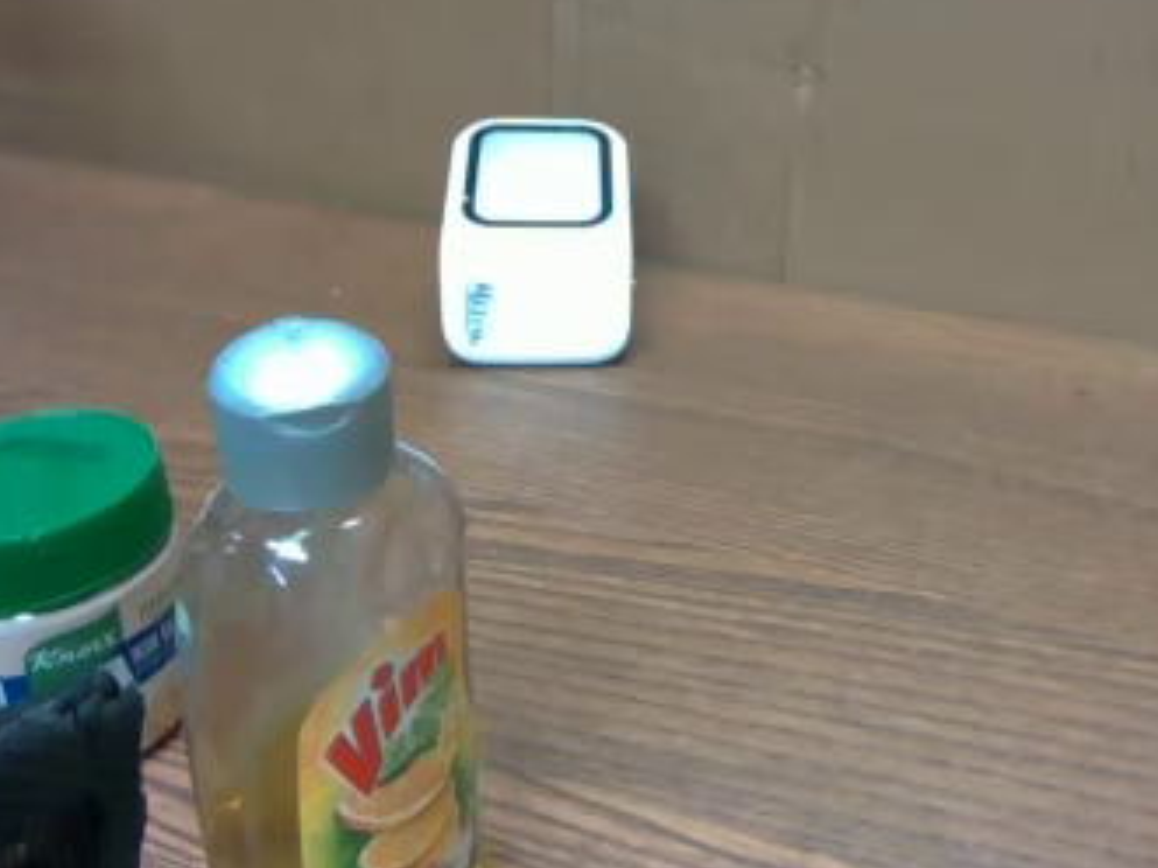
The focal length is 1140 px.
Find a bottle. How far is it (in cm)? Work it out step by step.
Pixel: (323, 642)
Opposite edges: (188, 648), (463, 629)
Size in the image = √((463 - 188)² + (648 - 629)²) = 276 px
Physical size ≈ 5.2 cm
Depth = focal length · physical size / size in the image = 1140 · 5.2 / 276 = 21.5 cm
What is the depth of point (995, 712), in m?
0.36
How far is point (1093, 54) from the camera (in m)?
0.56
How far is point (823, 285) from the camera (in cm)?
65.7
